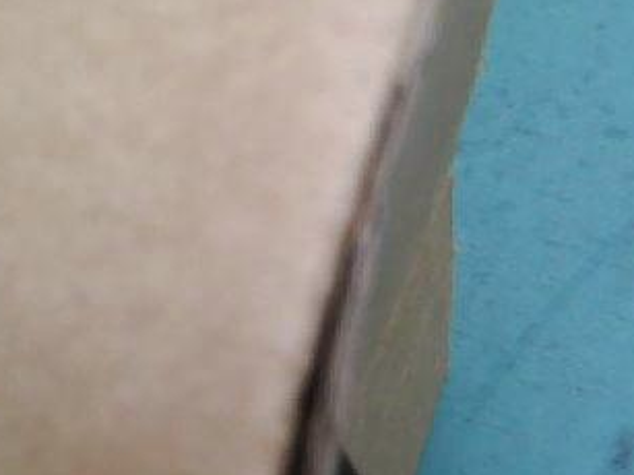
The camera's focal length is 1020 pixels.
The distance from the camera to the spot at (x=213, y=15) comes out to 6.9 cm.
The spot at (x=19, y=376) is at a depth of 6.1 cm.
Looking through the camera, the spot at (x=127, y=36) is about 6.8 cm away.
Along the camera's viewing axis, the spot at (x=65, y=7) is 6.9 cm out.
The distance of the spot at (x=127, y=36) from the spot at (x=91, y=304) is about 1.9 cm.
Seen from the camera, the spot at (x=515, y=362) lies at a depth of 23.5 cm.
